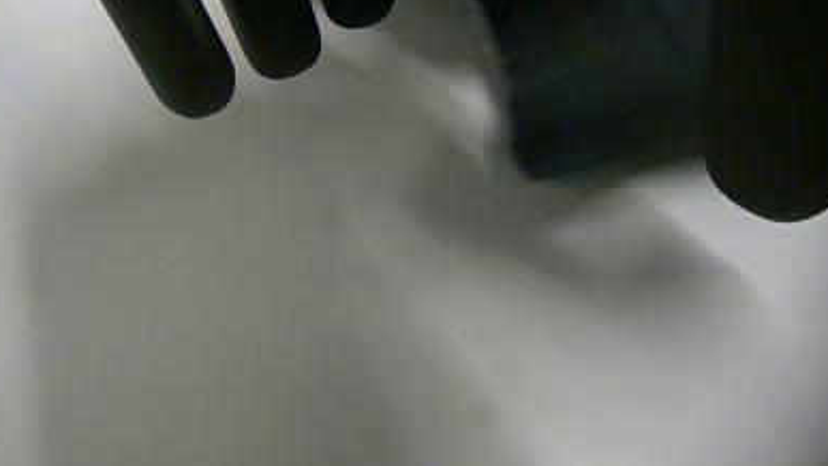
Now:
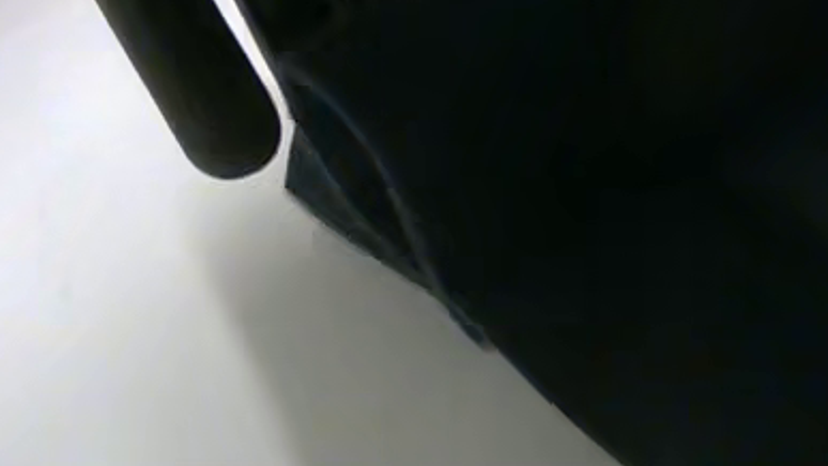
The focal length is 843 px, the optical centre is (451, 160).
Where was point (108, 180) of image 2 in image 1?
out of view
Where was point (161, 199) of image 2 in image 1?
out of view
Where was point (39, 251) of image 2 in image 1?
out of view
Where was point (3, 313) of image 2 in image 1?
out of view
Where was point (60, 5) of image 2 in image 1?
out of view
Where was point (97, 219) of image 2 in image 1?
out of view
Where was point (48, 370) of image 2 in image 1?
out of view
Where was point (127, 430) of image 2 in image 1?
out of view
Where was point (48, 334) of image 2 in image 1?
out of view
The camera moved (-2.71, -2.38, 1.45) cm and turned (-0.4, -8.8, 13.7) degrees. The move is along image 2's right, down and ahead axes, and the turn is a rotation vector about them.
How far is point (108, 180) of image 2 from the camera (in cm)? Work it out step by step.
In image 1: out of view, so can't triangulate
Depth by eye ≈ 25.7 cm
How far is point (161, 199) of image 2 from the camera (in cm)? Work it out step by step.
In image 1: out of view, so can't triangulate
Depth by eye ≈ 23.7 cm
